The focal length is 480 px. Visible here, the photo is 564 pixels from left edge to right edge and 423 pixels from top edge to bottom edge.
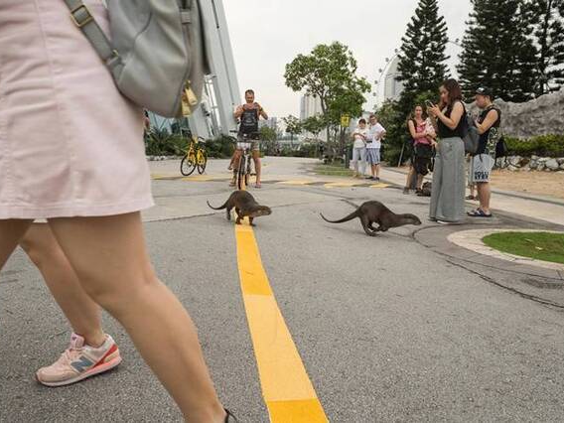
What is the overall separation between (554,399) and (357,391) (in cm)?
73

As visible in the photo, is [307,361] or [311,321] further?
[311,321]

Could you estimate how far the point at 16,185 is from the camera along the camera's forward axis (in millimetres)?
1070

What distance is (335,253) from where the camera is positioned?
165 inches

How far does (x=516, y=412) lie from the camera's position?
5.54 feet

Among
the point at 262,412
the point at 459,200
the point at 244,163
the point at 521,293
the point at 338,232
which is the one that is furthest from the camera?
the point at 244,163

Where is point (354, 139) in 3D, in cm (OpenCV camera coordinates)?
(219, -216, 1434)

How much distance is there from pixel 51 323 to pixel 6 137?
148cm

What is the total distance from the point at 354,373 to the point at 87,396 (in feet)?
3.30

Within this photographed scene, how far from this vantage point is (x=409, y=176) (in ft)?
35.0

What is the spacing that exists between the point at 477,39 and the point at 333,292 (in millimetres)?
41554

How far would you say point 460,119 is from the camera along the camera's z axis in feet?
20.5

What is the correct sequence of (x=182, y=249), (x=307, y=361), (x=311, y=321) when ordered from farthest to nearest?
(x=182, y=249) → (x=311, y=321) → (x=307, y=361)

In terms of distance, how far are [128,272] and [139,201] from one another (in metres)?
0.18

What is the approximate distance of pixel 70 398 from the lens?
5.40ft

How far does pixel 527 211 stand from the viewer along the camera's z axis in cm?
777

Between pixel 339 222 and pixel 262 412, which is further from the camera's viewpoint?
pixel 339 222

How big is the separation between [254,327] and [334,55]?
41.7 metres

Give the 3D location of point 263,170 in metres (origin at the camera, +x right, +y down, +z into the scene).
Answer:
(-0.68, -1.52, 17.62)

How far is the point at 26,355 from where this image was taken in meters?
1.95

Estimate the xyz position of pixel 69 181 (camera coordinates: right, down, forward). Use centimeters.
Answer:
(-48, -7, 107)

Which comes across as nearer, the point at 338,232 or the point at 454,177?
the point at 338,232

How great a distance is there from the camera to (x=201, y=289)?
2.92m
